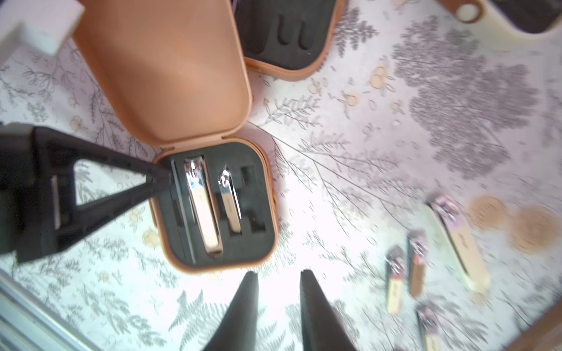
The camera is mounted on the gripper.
Query: How distant is the open brown case seen at [259, 246] from the gripper fingertips, in mm? Reply in plain English.
Result: Distance from the claw tips to the open brown case seen at [259, 246] is estimated at 85 millimeters.
